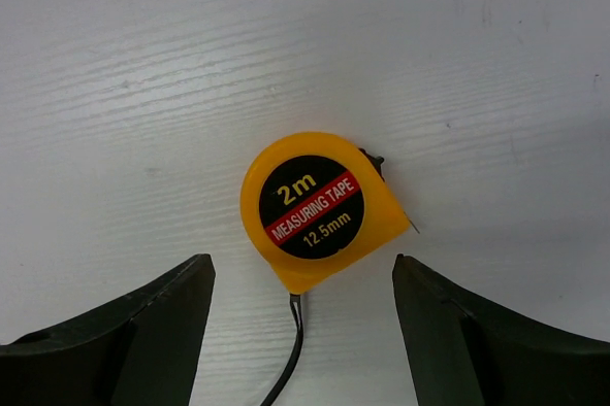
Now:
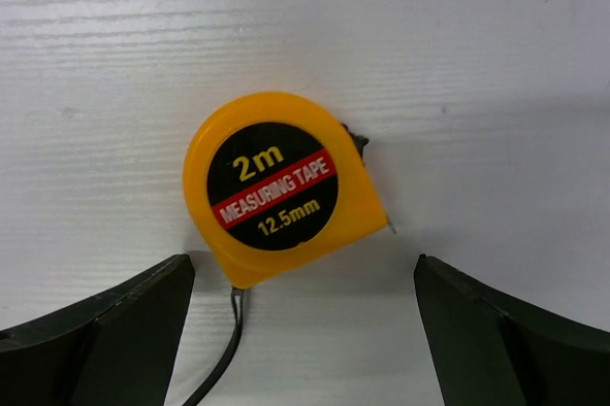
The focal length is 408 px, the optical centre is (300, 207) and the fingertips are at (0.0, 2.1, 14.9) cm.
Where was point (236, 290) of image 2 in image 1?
[293, 296]
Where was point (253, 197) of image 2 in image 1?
[296, 217]
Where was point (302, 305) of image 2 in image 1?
[352, 307]
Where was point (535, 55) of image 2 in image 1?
[519, 67]
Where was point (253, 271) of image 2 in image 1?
[304, 278]
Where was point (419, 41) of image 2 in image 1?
[417, 72]
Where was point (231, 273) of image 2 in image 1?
[287, 282]
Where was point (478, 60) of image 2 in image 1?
[470, 79]
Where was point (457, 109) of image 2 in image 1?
[459, 122]
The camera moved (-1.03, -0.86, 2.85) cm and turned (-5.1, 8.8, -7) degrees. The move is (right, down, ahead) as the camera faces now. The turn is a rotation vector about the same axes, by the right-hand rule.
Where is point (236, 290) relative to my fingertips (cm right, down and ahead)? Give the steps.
In image 1: (293, 296)
Lens distortion: small
Without the rotation = (293, 296) rotated by (5.1, -8.8, 7) degrees = (222, 254)
Shift in y = 254 - 290 = -36 px
Pixels from centre = 254 - 207 = 47 px
Depth = (focal length * move down - pixels from centre * move ahead) / shift = (408 * (-0.86) - 47 * 2.85) / (-36) = (-350.88 - 133.95) / (-36) = -484.83 / (-36) = 13.5 cm
Right of the camera = (x - centre x) * depth / focal length = (236 - 300) * 13.5 / 408 = -2.1 cm
Down from the camera = (y - centre y) * depth / focal length = (290 - 207) * 13.5 / 408 = 2.7 cm
Offset = (right, down, depth) - fingertips = (-2.1, 2.7, 13.5) - (0.0, 2.1, 14.9) = (-2.1, 0.6, -1.4) cm
Would closing now pinch that exact spot? maybe
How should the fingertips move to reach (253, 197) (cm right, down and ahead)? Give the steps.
In image 1: (296, 217)
Lens distortion: small
Without the rotation = (296, 217) rotated by (5.1, -8.8, 7) degrees = (234, 176)
Shift in y = 176 - 197 = -21 px
Pixels from centre = 176 - 207 = -31 px
Depth = (focal length * move down - pixels from centre * move ahead) / shift = (408 * (-0.86) - (-31) * 2.85) / (-21) = (-350.88 - (-88.35)) / (-21) = -262.53 / (-21) = 12.5 cm
Right of the camera = (x - centre x) * depth / focal length = (253 - 300) * 12.5 / 408 = -1.4 cm
Down from the camera = (y - centre y) * depth / focal length = (197 - 207) * 12.5 / 408 = -0.3 cm
Offset = (right, down, depth) - fingertips = (-1.4, -0.3, 12.5) - (0.0, 2.1, 14.9) = (-1.4, -2.4, -2.4) cm
Would closing now pinch that exact spot? no
